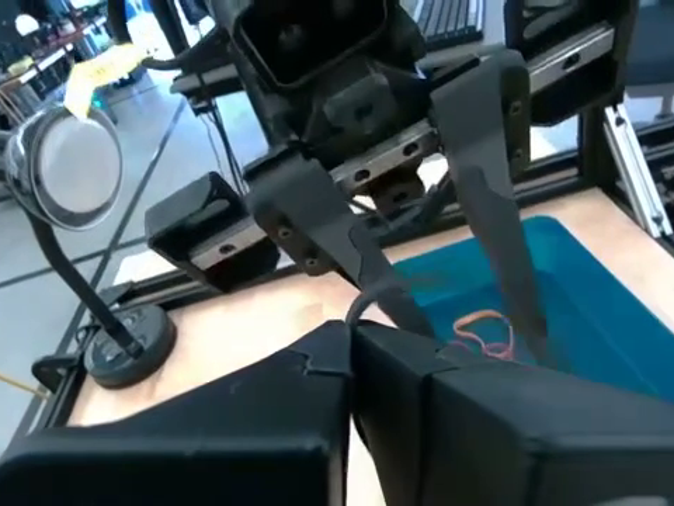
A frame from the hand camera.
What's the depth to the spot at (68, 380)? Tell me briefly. That's 57.6cm.
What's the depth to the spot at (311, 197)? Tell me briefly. That's 15.0cm.
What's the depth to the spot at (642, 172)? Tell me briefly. That's 52.1cm.
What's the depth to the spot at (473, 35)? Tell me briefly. That's 87.3cm.
